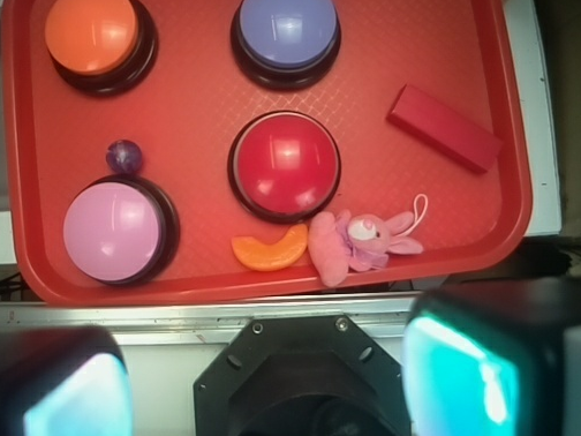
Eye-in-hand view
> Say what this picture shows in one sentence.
A red tray holds four coloured dome buttons, a pink plush bunny, a red block, a curved orange piece and a small purple ball, seen from above a gripper.
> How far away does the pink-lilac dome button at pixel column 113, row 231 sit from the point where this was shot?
It's 10.0 inches away.
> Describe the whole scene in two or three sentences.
A red tray with a textured surface sits on a pale surface, carrying several dome buttons with dark bases along with a few small toys and a block. Dark mechanical parts, apparently from the gripper, fill the bottom of the view, with bright bluish-green areas on both sides.
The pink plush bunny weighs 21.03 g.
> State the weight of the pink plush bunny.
21.03 g
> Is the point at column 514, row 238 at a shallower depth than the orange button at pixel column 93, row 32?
no
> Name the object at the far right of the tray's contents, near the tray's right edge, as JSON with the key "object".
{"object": "red rectangular block"}
